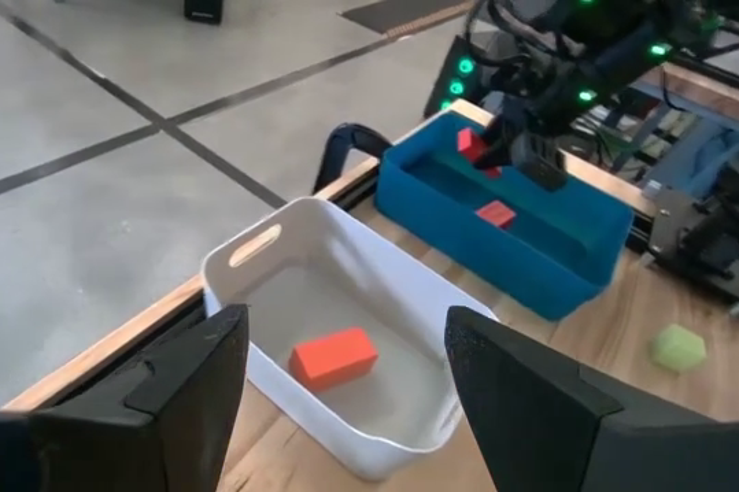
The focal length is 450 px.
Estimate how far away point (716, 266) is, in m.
0.524
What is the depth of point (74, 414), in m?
0.057
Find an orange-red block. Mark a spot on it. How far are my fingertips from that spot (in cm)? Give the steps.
Where the fingertips would meet: pixel (356, 328), depth ≈ 11.0 cm
Orange-red block: pixel (333, 355), depth ≈ 33.3 cm
Ahead = object depth - fingertip depth = 33.3 - 11.0 = 22.3 cm
Right of the fingertips ≈ 0.4 cm
Down from the fingertips ≈ 5.9 cm
Distance = √(ahead² + right² + down²) = √(22.3² + 0.4² + 5.9²) = 23.1 cm
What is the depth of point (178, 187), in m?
1.766
